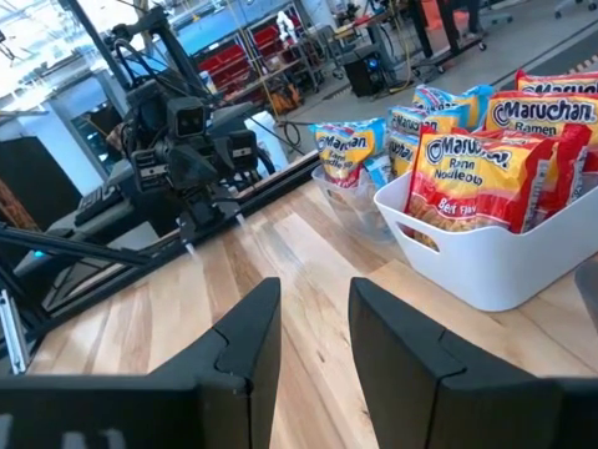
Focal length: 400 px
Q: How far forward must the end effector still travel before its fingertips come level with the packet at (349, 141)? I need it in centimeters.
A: Around 36.0 cm forward.
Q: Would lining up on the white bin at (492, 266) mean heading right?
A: Yes.
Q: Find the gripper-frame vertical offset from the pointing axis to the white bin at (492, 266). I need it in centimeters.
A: It's 7.0 cm down.
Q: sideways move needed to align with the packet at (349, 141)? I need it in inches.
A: 2.7 in to the right or so.
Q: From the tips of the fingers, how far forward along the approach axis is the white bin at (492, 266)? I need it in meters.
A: The white bin at (492, 266) is 0.159 m ahead.
